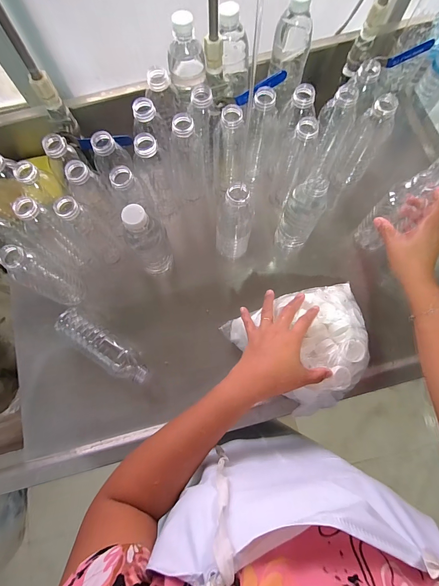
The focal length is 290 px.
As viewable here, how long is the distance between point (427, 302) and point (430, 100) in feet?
1.707

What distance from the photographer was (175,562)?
8.25 inches

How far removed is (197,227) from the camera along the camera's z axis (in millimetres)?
698

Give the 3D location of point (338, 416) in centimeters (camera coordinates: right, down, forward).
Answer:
(52.9, 55.5, 128.8)

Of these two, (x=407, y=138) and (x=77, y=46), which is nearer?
(x=77, y=46)

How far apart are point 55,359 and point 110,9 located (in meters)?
0.609

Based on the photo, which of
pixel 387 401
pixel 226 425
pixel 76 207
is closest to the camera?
pixel 226 425

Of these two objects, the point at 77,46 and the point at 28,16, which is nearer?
the point at 28,16

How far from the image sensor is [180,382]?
1.625 feet

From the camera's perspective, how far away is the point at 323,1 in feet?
1.865

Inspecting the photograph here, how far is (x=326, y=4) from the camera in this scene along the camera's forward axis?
1.875 feet

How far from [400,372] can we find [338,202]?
0.345 metres

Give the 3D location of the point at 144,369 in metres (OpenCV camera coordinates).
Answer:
(-0.126, 0.129, 0.480)

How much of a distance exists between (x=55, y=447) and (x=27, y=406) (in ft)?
0.292

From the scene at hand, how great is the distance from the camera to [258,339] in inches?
15.77

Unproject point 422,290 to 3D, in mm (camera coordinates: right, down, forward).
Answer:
(278, -2, 409)

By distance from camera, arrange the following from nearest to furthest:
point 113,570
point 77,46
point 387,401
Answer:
1. point 113,570
2. point 77,46
3. point 387,401

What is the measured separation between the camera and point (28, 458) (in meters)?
0.472

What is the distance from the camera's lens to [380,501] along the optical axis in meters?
0.244

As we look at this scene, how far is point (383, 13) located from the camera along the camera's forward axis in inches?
17.79

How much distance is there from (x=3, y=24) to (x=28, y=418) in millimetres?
553

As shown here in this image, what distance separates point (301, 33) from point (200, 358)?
54.3cm

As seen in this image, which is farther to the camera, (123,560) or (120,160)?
(120,160)
